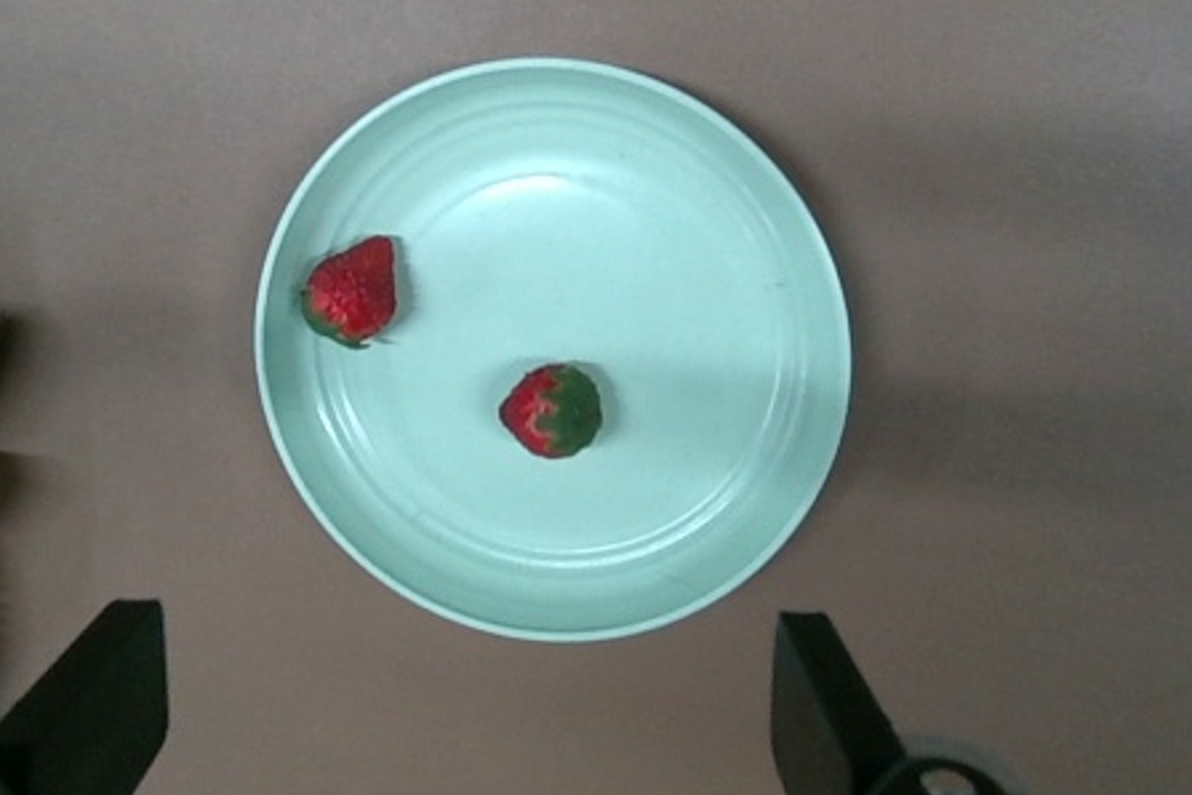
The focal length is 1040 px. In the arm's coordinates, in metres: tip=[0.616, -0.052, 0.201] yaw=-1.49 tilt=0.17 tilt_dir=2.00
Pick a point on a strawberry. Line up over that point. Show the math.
Strawberry: pixel (548, 412)
Where the gripper would land: (594, 382)
Offset right in the picture ≈ -0.014 m
Offset up in the picture ≈ -0.006 m
Picture right, in the arm's axes = (cos(yaw), sin(yaw)) = (cos(-1.49), sin(-1.49)) = (0.081, -0.997)
Picture up, in the arm's axes = (-sin(yaw), cos(yaw)) = (0.997, 0.081)
Move = offset right × picture right + offset up × picture up = -0.014 × (0.081, -0.997) + (-0.006) × (0.997, 0.081) = (-0.007, 0.013) m
New position = tip + move = (0.616, -0.052) + (-0.007, 0.013) = (0.609, -0.039) m
Length of the move = √((-0.007)² + 0.013²) = 0.015 m
Already lined up (within 0.02 m)? 0.015 < 0.02, so yes
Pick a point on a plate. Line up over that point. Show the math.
Plate: pixel (577, 214)
Where the gripper would land: (594, 382)
Offset right in the picture ≈ -0.006 m
Offset up in the picture ≈ 0.056 m
Picture right, in the arm's axes = (cos(yaw), sin(yaw)) = (cos(-1.49), sin(-1.49)) = (0.081, -0.997)
Picture up, in the arm's axes = (-sin(yaw), cos(yaw)) = (0.997, 0.081)
Move = offset right × picture right + offset up × picture up = -0.006 × (0.081, -0.997) + 0.056 × (0.997, 0.081) = (0.055, 0.011) m
New position = tip + move = (0.616, -0.052) + (0.055, 0.011) = (0.671, -0.041) m
Length of the move = √(0.055² + 0.011²) = 0.056 m
Already lined up (within 0.02 m)? 0.056 ≥ 0.02, so no
